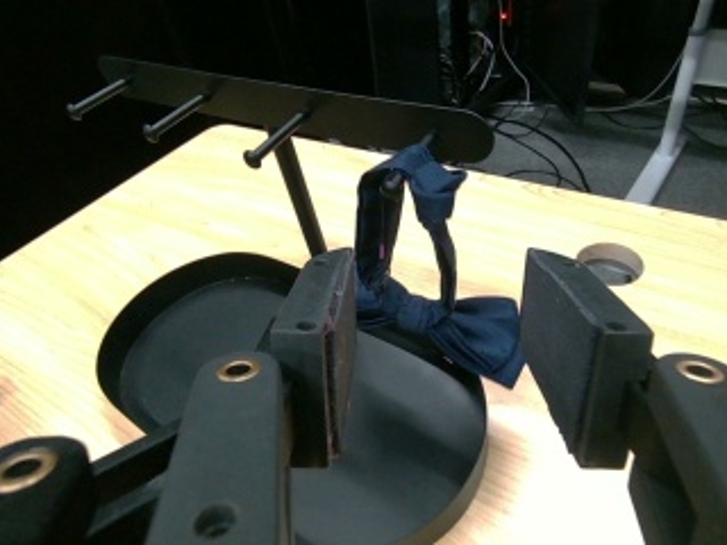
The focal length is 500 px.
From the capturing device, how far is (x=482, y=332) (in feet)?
0.789

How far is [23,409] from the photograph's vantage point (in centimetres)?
38.1

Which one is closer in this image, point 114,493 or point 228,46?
point 114,493

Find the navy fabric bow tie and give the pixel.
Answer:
[453, 316]

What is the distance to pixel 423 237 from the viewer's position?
0.435 meters

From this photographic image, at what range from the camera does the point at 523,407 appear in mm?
298

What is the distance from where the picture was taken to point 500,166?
161.2cm

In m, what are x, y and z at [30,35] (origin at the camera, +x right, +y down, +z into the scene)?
(-0.651, -0.467, 1.014)

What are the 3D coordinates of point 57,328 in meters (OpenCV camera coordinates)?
(-0.262, 0.048, 0.443)

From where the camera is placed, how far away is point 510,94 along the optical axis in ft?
6.087

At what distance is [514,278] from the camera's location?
1.240 ft

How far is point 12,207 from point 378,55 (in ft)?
3.331

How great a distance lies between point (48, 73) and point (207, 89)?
1.023 m

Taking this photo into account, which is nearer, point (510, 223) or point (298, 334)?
point (298, 334)

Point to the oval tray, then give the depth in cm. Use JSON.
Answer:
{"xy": [144, 341], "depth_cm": 40.4}

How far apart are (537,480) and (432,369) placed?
94 millimetres

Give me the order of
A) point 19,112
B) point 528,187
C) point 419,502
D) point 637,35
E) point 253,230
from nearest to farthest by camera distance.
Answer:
point 419,502 → point 528,187 → point 253,230 → point 19,112 → point 637,35

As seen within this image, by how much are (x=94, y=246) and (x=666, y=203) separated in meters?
1.403

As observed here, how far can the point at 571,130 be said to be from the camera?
169.7 centimetres
